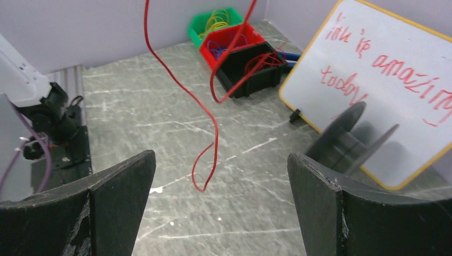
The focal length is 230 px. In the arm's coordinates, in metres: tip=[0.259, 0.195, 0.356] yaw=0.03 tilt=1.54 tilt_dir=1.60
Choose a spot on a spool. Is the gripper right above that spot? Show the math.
Spool: at (338, 150)
Where the gripper would land: (228, 254)
Error right in the picture ≈ 0.192 m
Error up in the picture ≈ 0.141 m
Picture right, in the arm's axes = (cos(yaw), sin(yaw)) = (cos(0.03), sin(0.03)) = (1.000, 0.030)
Picture up, in the arm's axes = (-sin(yaw), cos(yaw)) = (-0.030, 1.000)
Move = error right * picture right + error up * picture up = 0.192 * (1.000, 0.030) + 0.141 * (-0.030, 1.000) = (0.188, 0.147) m
Target = tip + move = (0.259, 0.195) + (0.188, 0.147) = (0.447, 0.342) m
Length of the move = sqrt(0.188^2 + 0.147^2) = 0.239 m
Lined up (within 0.02 m)? 0.239 >= 0.02, so no
